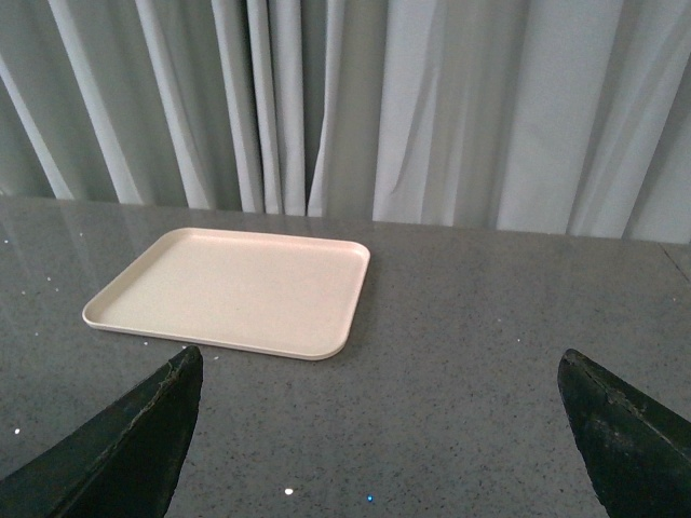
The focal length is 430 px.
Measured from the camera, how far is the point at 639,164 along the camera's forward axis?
54.9cm

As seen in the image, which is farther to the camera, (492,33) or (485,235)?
(485,235)

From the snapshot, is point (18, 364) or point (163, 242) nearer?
point (18, 364)

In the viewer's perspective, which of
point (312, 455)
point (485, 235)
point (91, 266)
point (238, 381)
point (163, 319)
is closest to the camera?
point (312, 455)

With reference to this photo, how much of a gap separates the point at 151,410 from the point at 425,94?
1.792ft

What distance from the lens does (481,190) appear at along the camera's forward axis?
2.114ft

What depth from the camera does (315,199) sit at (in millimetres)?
686

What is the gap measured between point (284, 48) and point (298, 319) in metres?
0.347

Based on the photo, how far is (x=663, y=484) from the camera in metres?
0.070

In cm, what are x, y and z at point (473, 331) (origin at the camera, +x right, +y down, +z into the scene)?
(13.9, 7.4, 46.7)

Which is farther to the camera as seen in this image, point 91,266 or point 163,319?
point 91,266

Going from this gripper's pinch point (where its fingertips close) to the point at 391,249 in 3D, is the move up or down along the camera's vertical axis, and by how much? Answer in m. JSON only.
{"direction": "up", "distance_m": 0.043}

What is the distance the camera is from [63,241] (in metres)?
0.655

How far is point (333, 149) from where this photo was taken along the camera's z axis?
0.638 meters

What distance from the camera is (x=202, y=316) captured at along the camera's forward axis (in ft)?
1.611

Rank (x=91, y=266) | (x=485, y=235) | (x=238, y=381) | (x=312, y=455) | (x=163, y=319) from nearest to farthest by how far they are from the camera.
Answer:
(x=312, y=455) < (x=238, y=381) < (x=163, y=319) < (x=91, y=266) < (x=485, y=235)

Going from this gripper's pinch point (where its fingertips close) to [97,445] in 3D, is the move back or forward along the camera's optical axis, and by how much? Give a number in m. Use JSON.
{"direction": "back", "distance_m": 0.033}

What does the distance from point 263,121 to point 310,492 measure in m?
0.483

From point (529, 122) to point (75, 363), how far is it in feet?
1.965

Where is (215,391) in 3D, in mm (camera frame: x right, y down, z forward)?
(-122, 119, 401)

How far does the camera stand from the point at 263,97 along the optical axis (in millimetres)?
588

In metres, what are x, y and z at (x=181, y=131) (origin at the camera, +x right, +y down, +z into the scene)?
(-0.249, -0.202, 0.650)

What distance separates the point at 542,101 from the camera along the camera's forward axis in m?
0.534

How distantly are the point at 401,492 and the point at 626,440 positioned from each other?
0.907 ft

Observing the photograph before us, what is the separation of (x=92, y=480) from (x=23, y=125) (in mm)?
899

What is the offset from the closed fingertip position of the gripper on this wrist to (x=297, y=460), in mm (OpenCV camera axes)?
(-46, 134, 240)

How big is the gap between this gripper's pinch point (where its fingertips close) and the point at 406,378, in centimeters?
32.8
